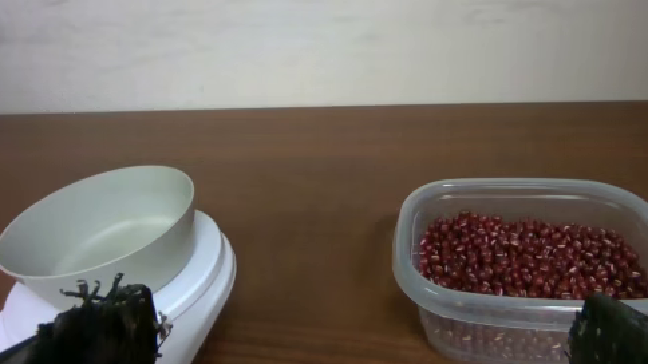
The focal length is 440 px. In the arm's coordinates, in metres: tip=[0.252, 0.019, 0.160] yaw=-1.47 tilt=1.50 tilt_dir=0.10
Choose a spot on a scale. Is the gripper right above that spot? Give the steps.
Scale: at (192, 297)
Where the gripper would land: below the picture
Error right in the picture: about -0.132 m
Error up in the picture: about 0.138 m
Picture right, in the arm's axes = (cos(yaw), sin(yaw)) = (cos(-1.47), sin(-1.47)) = (0.101, -0.995)
Picture up, in the arm's axes = (-sin(yaw), cos(yaw)) = (0.995, 0.101)
Move = error right * picture right + error up * picture up = -0.132 * (0.101, -0.995) + 0.138 * (0.995, 0.101) = (0.124, 0.145) m
Target = tip + move = (0.252, 0.019) + (0.124, 0.145) = (0.376, 0.164) m
Length of the move = sqrt(0.124^2 + 0.145^2) = 0.191 m
Lined up (within 0.02 m)? 0.191 >= 0.02, so no
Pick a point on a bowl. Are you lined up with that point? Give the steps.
Bowl: at (109, 226)
Where the gripper would land: below the picture
Error right in the picture: about -0.217 m
Error up in the picture: about 0.200 m
Picture right, in the arm's axes = (cos(yaw), sin(yaw)) = (cos(-1.47), sin(-1.47)) = (0.101, -0.995)
Picture up, in the arm's axes = (-sin(yaw), cos(yaw)) = (0.995, 0.101)
Move = error right * picture right + error up * picture up = -0.217 * (0.101, -0.995) + 0.200 * (0.995, 0.101) = (0.177, 0.236) m
Target = tip + move = (0.252, 0.019) + (0.177, 0.236) = (0.429, 0.255) m
Length of the move = sqrt(0.177^2 + 0.236^2) = 0.295 m
Lined up (within 0.02 m)? 0.295 >= 0.02, so no
